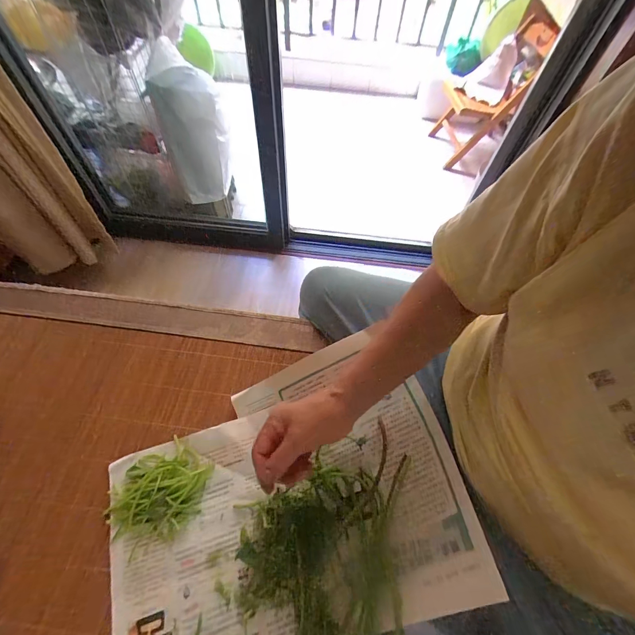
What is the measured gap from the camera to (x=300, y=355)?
0.561 m

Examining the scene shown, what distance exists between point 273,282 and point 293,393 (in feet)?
3.025

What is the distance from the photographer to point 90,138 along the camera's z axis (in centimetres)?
117.1

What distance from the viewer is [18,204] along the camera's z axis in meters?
0.932

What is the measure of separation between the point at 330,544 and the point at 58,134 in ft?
4.907

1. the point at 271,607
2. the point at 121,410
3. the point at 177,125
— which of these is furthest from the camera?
the point at 177,125

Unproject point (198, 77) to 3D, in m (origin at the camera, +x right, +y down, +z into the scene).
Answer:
(-0.352, -0.712, 0.948)

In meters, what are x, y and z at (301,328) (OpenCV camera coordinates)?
(-0.030, 0.020, 0.585)

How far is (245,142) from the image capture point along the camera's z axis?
46.14 inches

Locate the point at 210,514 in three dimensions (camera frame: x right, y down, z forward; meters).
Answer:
(-0.146, 0.267, 0.435)

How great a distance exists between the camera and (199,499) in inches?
17.34

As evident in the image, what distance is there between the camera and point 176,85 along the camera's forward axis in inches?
38.48

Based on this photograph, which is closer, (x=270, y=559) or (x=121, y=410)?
(x=270, y=559)

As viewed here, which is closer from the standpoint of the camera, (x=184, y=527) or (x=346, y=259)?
(x=184, y=527)

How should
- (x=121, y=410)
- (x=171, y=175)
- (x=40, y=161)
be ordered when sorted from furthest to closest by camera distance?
(x=171, y=175) > (x=40, y=161) > (x=121, y=410)

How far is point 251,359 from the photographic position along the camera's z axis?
1.825 feet

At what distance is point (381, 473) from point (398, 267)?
1062 mm

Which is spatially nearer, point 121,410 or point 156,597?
point 156,597

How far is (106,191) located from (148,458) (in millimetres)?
1253

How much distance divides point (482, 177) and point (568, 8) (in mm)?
1297

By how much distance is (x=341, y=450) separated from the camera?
44.6 centimetres

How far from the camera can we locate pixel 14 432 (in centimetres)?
47.1

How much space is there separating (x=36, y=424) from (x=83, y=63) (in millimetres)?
1102
